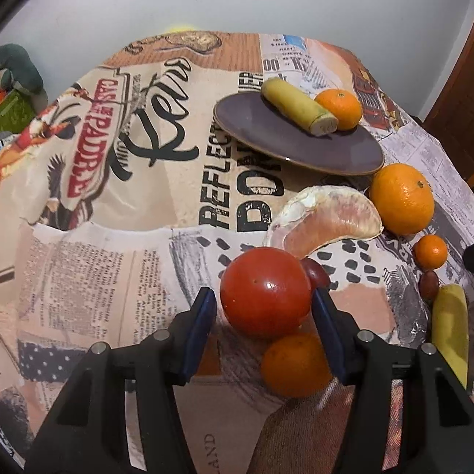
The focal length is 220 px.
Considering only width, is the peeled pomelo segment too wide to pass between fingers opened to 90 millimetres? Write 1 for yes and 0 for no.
0
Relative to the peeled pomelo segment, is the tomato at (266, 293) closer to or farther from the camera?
closer
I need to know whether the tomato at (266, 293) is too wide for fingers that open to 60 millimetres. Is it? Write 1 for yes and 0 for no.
0
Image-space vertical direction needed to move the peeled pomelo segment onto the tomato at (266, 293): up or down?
down
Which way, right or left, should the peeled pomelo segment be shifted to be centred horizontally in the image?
left
